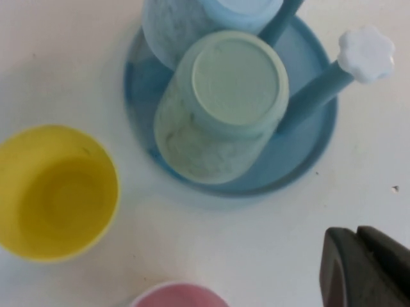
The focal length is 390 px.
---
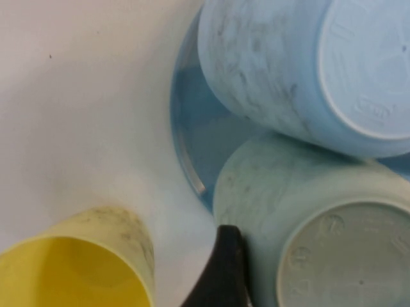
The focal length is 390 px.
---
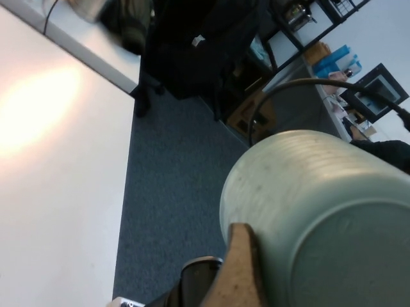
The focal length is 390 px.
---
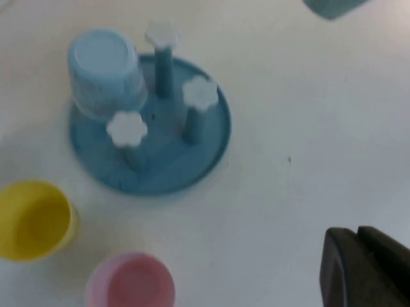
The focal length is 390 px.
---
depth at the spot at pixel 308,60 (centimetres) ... 53
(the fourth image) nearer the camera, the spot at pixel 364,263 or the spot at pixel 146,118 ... spot at pixel 364,263
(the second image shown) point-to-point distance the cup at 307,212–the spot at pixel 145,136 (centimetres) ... 17
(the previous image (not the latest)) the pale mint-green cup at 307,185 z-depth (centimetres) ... 10
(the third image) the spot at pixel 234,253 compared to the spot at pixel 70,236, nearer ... spot at pixel 234,253
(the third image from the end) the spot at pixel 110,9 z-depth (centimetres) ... 24
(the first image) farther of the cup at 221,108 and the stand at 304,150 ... stand
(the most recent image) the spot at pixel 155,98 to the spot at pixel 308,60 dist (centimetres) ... 21
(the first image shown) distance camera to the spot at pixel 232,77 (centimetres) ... 21
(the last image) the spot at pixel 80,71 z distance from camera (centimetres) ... 34
